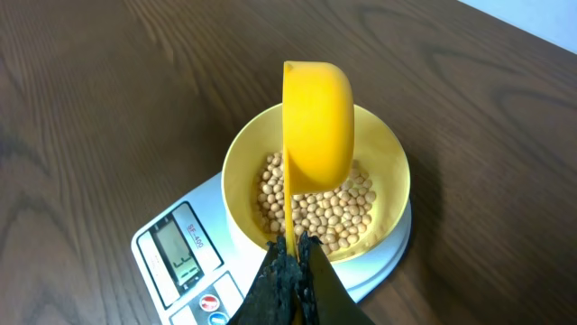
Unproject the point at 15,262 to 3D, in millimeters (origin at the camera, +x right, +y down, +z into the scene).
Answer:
(-250, 94, 268)

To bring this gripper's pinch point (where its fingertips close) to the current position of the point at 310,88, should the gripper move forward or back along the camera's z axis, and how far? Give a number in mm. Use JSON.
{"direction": "forward", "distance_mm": 19}

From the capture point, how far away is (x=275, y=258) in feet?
0.29

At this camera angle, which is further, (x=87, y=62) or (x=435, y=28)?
(x=87, y=62)

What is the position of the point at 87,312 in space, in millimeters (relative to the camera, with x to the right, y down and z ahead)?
(-163, 125, 238)

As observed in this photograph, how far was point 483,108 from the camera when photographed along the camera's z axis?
296 mm

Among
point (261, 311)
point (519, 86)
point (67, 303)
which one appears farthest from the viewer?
point (519, 86)

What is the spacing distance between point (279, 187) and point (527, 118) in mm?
258

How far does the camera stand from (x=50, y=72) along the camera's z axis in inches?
15.94

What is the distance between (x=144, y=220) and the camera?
274 millimetres

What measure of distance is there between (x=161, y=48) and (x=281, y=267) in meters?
0.41

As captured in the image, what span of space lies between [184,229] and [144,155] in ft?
0.38

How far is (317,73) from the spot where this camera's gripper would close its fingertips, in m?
0.07

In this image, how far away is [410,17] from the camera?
380 millimetres

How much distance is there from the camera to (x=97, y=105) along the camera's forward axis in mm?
361

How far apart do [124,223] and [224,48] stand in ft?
0.81

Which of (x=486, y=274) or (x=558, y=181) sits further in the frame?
(x=558, y=181)

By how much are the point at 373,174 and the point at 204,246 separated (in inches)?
5.66

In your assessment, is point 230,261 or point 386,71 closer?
point 230,261

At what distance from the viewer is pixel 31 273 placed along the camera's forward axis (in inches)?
10.28

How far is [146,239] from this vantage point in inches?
9.72

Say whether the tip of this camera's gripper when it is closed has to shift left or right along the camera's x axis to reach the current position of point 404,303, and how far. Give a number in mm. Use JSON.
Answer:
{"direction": "right", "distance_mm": 88}

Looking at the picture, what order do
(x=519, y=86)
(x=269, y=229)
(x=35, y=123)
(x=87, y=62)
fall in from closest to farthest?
(x=269, y=229)
(x=519, y=86)
(x=35, y=123)
(x=87, y=62)

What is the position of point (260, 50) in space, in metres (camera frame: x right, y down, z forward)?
(-0.033, -0.143, 0.378)

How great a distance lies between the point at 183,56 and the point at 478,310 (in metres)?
0.41

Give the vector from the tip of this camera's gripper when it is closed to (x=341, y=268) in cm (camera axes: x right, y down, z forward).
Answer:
(3.8, 3.9, 10.4)

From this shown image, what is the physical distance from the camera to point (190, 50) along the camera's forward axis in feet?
1.30
